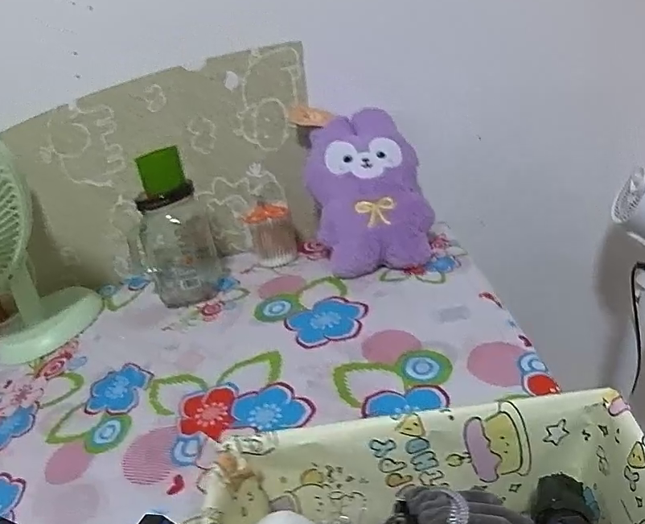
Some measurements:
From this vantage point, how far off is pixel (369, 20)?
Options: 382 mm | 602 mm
602 mm
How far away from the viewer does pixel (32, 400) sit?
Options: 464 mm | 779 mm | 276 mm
464 mm
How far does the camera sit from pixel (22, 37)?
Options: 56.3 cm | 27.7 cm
56.3 cm
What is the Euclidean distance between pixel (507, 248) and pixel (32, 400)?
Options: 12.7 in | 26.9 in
26.9 in
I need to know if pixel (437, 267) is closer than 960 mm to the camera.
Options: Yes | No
Yes
